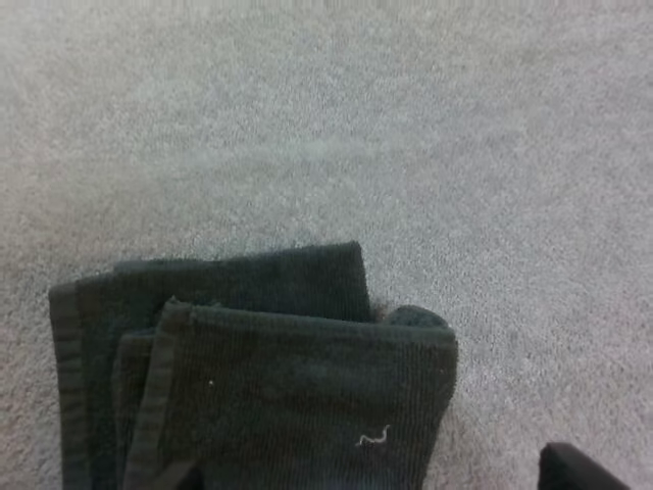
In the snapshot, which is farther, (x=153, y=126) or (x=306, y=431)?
(x=153, y=126)

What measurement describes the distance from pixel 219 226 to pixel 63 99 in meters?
0.12

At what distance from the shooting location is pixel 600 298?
35.5cm

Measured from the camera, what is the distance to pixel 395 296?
344 millimetres

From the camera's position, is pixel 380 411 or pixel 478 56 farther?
pixel 478 56

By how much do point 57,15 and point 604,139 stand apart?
33.1cm

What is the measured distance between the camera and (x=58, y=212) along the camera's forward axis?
34.7 cm

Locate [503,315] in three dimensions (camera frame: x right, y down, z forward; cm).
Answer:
(9.2, 3.4, 34.9)

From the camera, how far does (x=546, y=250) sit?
35.9cm

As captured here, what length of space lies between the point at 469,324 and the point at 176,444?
169 millimetres

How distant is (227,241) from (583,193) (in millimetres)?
207

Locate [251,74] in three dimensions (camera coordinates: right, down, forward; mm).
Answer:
(-53, -108, 371)

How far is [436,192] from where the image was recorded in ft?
1.19

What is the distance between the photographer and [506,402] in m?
0.34

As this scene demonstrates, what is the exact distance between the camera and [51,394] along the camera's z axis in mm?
315

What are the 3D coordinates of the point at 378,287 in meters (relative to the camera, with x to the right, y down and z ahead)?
(0.021, 0.018, 0.345)

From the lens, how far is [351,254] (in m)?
0.31

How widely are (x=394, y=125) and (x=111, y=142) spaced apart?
0.537 feet

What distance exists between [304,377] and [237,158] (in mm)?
148

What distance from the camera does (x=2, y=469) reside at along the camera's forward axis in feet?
1.03
